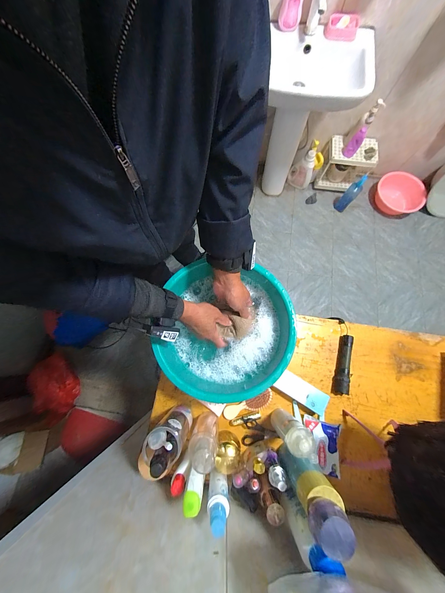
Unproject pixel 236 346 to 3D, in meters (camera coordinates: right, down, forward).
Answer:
(0.034, 0.128, 0.552)

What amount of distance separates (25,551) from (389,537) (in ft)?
2.231

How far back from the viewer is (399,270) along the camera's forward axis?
1.633 meters

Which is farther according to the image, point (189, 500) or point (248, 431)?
point (248, 431)

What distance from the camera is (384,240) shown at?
165.6cm

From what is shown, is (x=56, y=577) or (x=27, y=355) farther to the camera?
(x=27, y=355)

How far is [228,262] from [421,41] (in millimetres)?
1600

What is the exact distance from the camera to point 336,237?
166.5 centimetres

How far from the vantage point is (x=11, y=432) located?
1230 millimetres

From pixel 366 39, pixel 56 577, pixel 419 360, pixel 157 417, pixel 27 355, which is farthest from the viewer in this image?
pixel 27 355

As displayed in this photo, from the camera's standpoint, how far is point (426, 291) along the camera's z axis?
62.39 inches

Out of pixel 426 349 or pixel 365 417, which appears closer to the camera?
pixel 365 417

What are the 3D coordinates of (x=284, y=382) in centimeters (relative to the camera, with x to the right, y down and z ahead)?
(16.2, 22.8, 57.1)

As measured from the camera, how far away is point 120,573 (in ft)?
1.029

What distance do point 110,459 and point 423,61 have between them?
2.160 meters

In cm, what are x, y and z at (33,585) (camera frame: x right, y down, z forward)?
(-25.0, 38.1, 28.2)

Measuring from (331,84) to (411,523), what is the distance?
61.55 inches

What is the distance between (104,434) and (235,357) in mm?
1703

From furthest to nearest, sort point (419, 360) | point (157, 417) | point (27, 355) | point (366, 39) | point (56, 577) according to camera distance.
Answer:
point (27, 355), point (366, 39), point (419, 360), point (157, 417), point (56, 577)

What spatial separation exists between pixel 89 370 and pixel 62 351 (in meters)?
0.250

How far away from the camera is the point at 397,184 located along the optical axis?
166.6 cm

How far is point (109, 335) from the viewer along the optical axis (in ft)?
4.525

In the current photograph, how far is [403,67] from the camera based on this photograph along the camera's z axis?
1.084 meters
